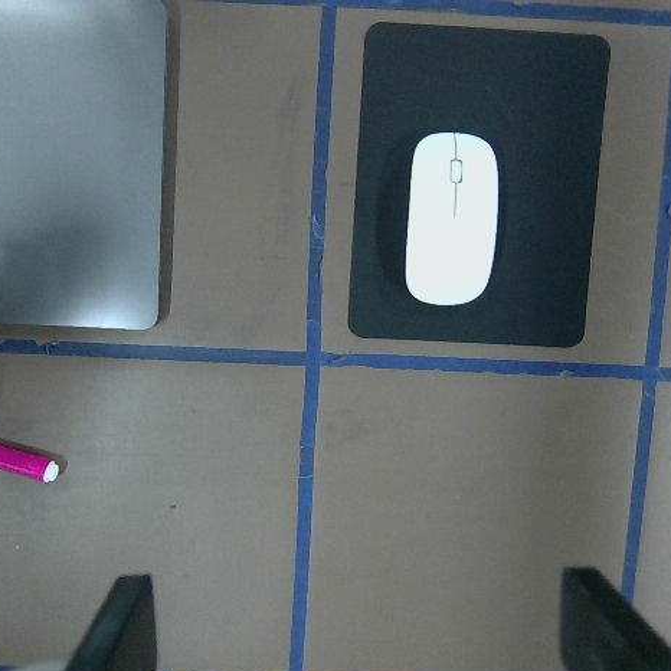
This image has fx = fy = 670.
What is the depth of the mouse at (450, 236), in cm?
43.4
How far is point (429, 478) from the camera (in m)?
0.477
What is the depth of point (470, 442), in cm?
47.4
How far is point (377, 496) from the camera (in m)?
0.477
